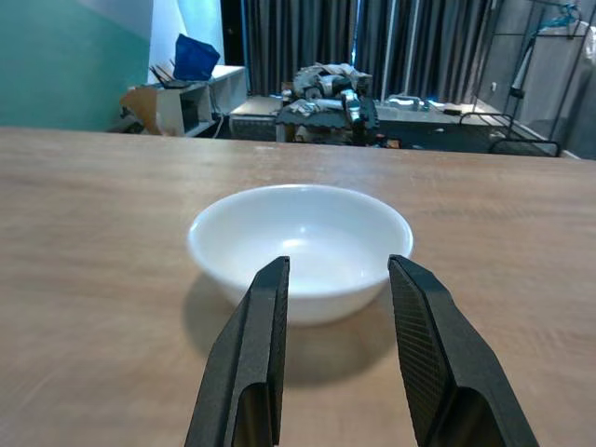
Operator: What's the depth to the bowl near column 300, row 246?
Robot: The camera is 0.304 metres from the bowl near column 300, row 246.
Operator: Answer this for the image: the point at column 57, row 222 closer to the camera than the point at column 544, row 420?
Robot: No
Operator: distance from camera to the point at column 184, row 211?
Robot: Depth: 0.382 metres.
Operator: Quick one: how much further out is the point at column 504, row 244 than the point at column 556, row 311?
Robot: Looks like 0.081 metres.
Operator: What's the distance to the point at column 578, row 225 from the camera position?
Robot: The point at column 578, row 225 sits about 0.360 metres away.
